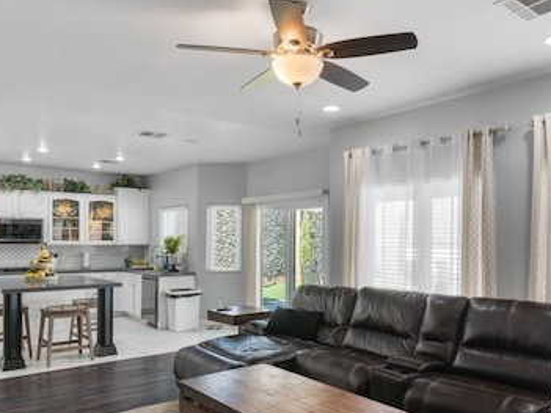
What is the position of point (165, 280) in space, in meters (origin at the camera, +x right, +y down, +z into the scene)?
(-1.73, 1.19, 7.84)

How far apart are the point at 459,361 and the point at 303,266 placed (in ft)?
12.6

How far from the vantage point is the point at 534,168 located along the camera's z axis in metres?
3.68

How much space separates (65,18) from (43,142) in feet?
13.5

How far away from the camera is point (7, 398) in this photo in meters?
4.43

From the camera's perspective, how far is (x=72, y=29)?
3.15 metres

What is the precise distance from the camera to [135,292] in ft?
28.3

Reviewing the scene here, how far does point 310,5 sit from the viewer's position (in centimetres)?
267

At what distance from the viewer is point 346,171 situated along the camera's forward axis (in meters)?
5.32

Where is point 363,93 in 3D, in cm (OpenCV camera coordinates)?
(78, -98, 435)

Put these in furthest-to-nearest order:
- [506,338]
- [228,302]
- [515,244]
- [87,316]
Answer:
1. [228,302]
2. [87,316]
3. [515,244]
4. [506,338]

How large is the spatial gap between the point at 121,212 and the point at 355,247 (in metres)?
5.63

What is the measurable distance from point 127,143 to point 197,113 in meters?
2.00

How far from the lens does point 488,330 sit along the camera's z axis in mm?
3367

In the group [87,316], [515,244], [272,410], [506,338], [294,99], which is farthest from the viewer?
[87,316]

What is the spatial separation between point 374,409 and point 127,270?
7.15m

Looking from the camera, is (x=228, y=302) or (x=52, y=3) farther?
(x=228, y=302)

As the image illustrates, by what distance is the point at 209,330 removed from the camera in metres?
7.69

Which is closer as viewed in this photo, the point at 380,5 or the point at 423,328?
the point at 380,5

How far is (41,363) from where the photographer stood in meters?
5.64

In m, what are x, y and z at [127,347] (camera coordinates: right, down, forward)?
(-1.93, 1.88, 6.46)

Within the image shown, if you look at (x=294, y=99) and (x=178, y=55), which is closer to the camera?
(x=178, y=55)

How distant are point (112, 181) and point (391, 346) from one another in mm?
7075
